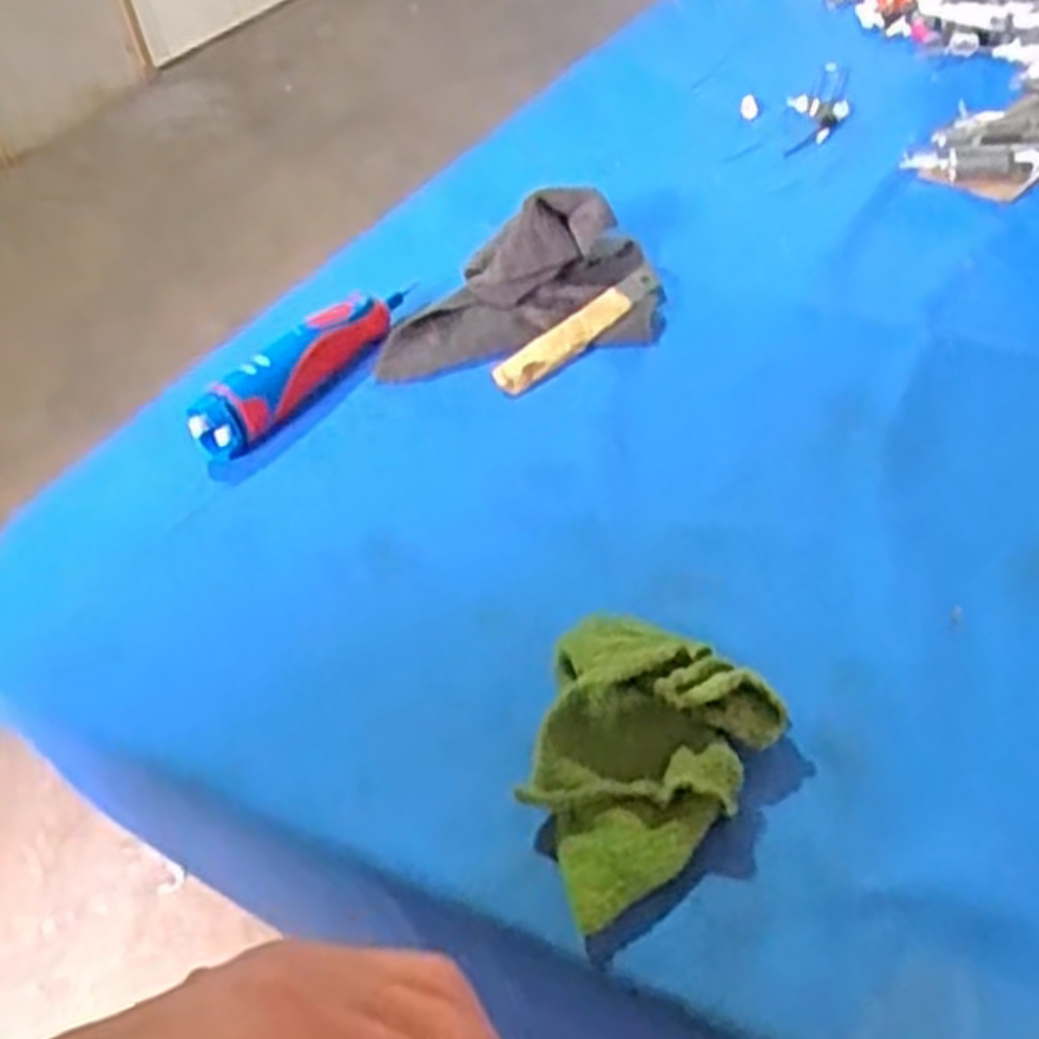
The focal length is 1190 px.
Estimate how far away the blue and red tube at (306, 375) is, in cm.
63.4
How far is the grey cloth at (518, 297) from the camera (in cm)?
66.5
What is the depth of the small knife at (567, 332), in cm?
65.6
